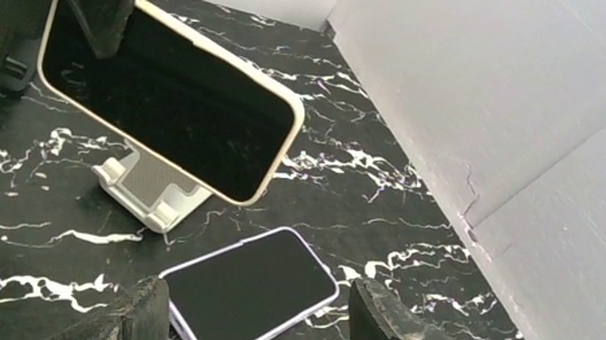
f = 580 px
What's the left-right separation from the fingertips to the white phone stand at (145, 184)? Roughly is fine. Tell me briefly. Approximately 91 millimetres left.
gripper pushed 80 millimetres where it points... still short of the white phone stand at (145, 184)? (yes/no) yes
